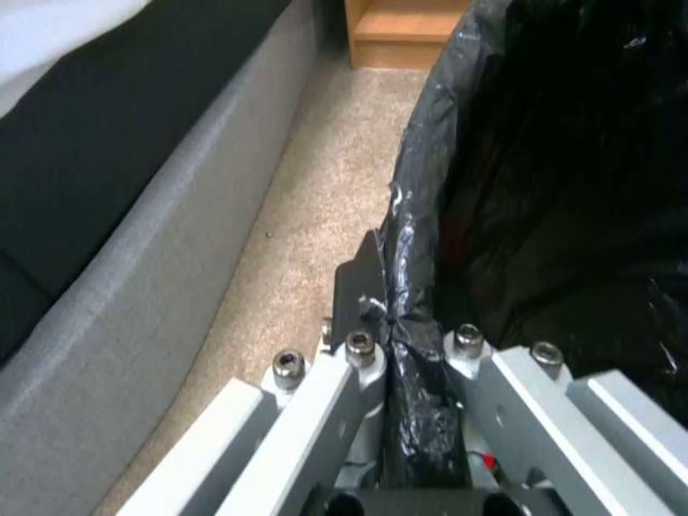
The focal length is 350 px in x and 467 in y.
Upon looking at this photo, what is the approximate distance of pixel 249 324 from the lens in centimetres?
50.4

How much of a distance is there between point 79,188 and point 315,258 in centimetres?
30.9

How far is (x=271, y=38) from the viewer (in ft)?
1.95

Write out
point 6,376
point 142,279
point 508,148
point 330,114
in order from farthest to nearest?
point 330,114, point 142,279, point 6,376, point 508,148

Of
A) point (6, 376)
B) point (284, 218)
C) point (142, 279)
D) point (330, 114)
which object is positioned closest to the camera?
point (6, 376)

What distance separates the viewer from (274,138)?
2.139 ft

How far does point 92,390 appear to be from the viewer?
1.138 feet

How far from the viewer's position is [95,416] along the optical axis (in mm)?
359

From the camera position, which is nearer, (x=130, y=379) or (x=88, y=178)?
(x=88, y=178)

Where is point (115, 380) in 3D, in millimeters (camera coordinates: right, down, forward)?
(-246, 99, 370)

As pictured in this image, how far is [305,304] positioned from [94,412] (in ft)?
0.87

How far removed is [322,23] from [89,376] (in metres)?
0.78

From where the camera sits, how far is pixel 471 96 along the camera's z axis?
12.9cm

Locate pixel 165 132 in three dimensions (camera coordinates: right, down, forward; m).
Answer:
(-0.214, -0.115, 0.415)

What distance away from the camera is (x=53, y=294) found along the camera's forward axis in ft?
1.07

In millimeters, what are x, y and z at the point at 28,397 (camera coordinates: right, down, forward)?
(-274, 91, 296)

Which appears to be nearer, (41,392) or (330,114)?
(41,392)

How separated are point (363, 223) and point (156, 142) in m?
0.31

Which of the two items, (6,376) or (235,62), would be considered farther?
(235,62)

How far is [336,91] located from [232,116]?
0.35 metres

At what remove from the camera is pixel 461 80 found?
0.415 ft

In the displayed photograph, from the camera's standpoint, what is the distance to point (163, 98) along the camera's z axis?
401 mm

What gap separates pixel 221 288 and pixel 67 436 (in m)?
0.23
